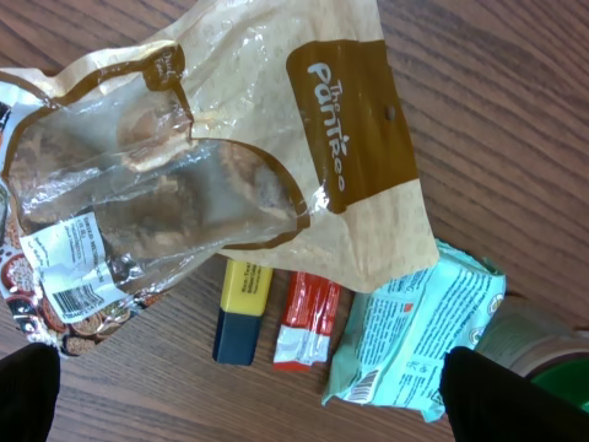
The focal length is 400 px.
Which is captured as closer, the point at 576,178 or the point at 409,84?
the point at 409,84

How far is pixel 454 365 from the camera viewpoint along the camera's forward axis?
9.4 centimetres

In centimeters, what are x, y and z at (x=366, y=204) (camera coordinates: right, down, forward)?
(3.2, -0.7, 18.3)

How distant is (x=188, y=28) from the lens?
0.17 meters

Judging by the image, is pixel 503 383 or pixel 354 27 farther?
pixel 354 27

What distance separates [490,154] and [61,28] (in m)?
0.23

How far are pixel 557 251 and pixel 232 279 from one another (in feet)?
0.63

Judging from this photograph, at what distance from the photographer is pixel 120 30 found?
178mm

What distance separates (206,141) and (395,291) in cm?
12.4

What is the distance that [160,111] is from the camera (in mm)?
168

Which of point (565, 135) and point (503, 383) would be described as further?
point (565, 135)

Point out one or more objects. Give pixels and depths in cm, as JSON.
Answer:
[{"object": "teal packet", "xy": [417, 338], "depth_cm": 22.7}, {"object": "red sachet", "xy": [307, 322], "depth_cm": 22.9}, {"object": "green can", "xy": [568, 361], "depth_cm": 19.7}]

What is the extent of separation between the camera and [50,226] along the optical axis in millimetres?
171

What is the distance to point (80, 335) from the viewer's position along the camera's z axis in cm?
18.6

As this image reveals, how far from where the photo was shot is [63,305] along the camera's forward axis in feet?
0.58

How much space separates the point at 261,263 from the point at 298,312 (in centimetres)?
4.3

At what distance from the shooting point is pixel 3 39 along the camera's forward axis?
0.17 meters

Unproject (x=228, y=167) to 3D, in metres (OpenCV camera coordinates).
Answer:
(-0.029, -0.023, 0.172)
